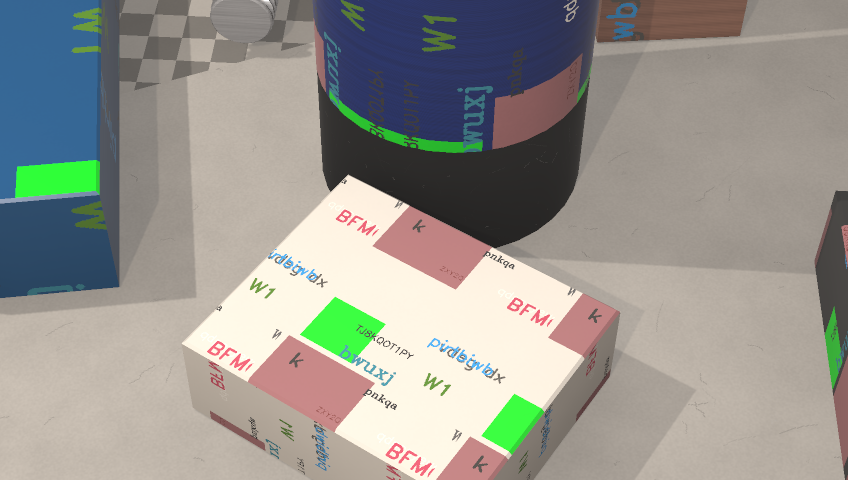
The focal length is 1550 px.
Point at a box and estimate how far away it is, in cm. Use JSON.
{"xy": [399, 350], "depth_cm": 37.4}
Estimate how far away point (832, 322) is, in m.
0.406
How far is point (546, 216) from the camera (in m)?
0.438
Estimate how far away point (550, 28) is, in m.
0.381
